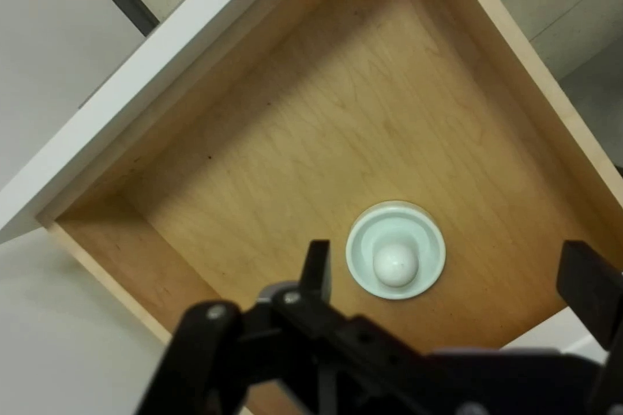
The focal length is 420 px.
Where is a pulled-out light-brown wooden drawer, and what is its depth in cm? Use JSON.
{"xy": [343, 143], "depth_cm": 41.5}
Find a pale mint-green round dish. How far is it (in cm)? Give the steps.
Position in the image: (396, 224)
Edges: (345, 250), (446, 250)
Size in pixels = 446 − 345 = 101 px
Physical size ≈ 10.0 cm
Depth = focal length × physical size / size in pixels = 420 × 10.0 / 101 = 41.6 cm
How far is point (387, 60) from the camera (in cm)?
39.1
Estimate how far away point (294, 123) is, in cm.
41.2
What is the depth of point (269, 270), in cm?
45.9
